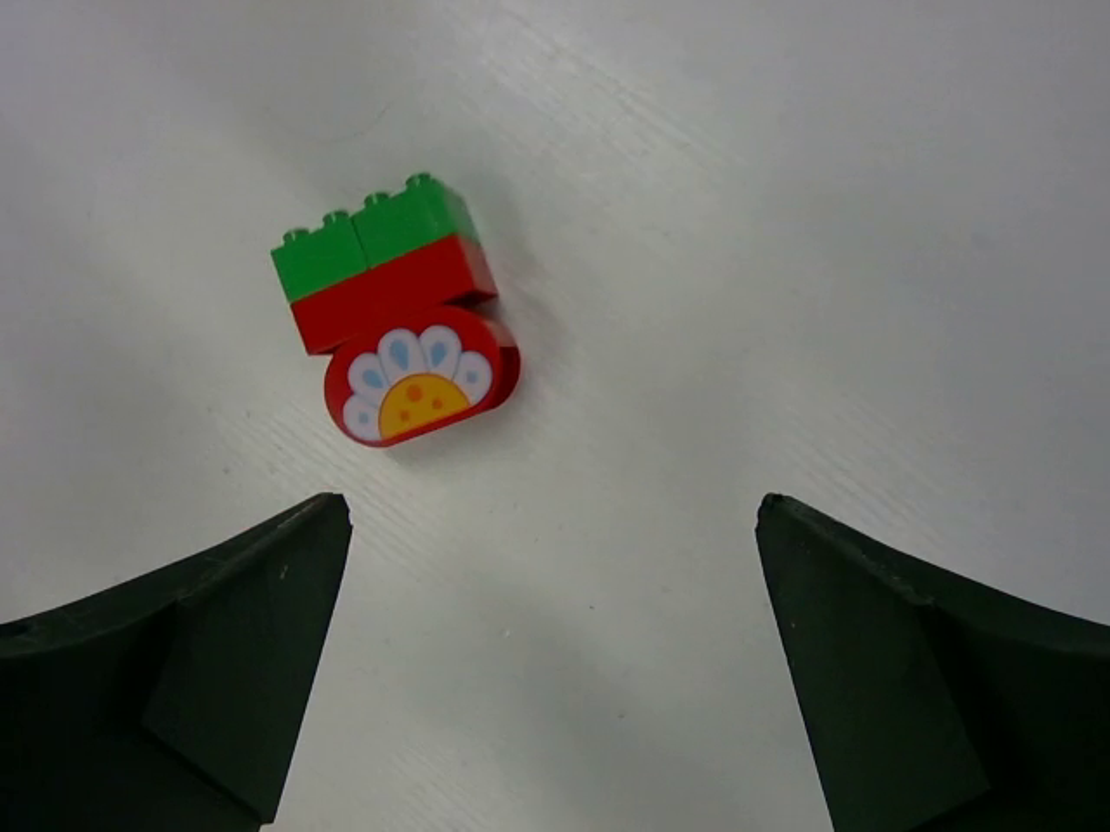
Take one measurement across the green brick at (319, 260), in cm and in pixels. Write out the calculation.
Physical size ≈ 2.0 cm
Edge pixels: (307, 230), (330, 285)
Size in the image = sqrt((330 - 307)^2 + (285 - 230)^2) = 60 px
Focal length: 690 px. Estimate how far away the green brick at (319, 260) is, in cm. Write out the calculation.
Distance from the camera = focal length * physical size / size in the image = 690 * 2.0 / 60 = 23.0 cm
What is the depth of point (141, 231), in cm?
26.9
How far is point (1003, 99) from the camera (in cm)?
21.5
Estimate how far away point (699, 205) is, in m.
0.23
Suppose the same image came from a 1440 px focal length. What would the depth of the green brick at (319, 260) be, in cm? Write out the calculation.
Distance from the camera = focal length * physical size / size in the image = 1440 * 2.0 / 60 = 48.0 cm
